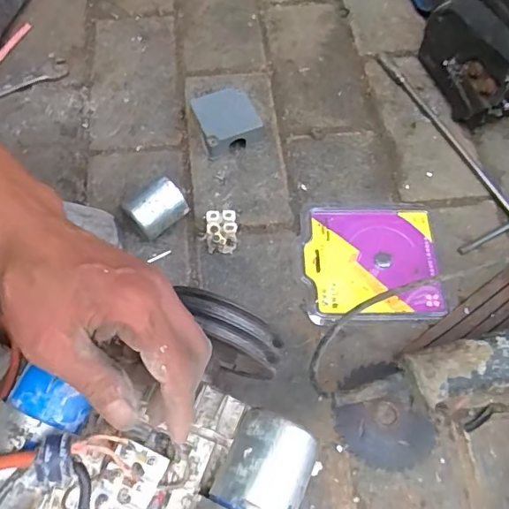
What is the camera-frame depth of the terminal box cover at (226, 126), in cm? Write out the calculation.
Edge pixels: (200, 130), (256, 108)
Actual span parallel to the image plane: about 7.3 cm
Span in the image = sqrt((256 - 200)^2 + (130 - 108)^2) = 60 px
Focal length: about 500 px
Depth = focal length * actual span / span in the image = 500 * 7.3 / 60 = 60.8 cm
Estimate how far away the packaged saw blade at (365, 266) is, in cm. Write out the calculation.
Edge pixels: (302, 266), (437, 266)
Actual span parallel to the image plane: about 15.1 cm
Span in the image = 437 - 302 = 135 px
Depth = focal length * actual span / span in the image = 500 * 15.1 / 135 = 55.9 cm
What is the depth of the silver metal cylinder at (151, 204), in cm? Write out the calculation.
Edge pixels: (133, 224), (179, 189)
Actual span parallel to the image plane: about 6.5 cm
Span in the image = sqrt((179 - 133)^2 + (224 - 189)^2) = 58 px
Depth = focal length * actual span / span in the image = 500 * 6.5 / 58 = 56.0 cm
